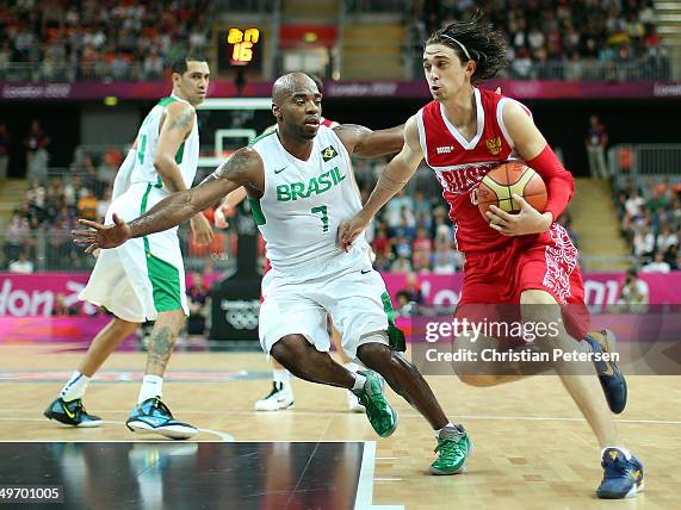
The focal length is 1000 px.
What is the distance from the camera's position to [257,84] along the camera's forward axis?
24.7 m

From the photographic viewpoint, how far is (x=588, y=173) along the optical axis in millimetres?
27121

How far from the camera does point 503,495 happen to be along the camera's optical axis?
450cm

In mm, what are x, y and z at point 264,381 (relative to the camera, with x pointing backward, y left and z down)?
(-10082, 768, 1277)

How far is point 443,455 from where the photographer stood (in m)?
5.10

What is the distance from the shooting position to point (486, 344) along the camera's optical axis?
5480 millimetres

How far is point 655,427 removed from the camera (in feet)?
22.1

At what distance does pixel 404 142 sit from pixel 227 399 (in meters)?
3.74

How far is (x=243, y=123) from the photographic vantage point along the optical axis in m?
15.8

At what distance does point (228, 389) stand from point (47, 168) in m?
20.4

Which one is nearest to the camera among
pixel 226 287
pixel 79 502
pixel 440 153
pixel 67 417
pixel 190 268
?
pixel 79 502

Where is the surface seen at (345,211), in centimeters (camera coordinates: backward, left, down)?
(-561, -3, -24)

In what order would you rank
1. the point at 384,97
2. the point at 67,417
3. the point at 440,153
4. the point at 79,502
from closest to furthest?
1. the point at 79,502
2. the point at 440,153
3. the point at 67,417
4. the point at 384,97

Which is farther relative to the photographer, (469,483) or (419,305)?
(419,305)

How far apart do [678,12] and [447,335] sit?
56.2 ft

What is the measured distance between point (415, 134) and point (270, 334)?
4.38ft

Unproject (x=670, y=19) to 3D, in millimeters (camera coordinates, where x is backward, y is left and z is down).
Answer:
(-27545, -9096, -6485)

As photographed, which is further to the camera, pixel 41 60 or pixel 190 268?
pixel 41 60

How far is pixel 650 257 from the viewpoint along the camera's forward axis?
18.0 metres

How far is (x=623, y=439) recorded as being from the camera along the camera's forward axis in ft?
20.4

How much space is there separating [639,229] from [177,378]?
12371 mm

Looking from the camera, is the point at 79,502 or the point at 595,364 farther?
the point at 595,364

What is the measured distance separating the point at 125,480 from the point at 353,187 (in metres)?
2.03
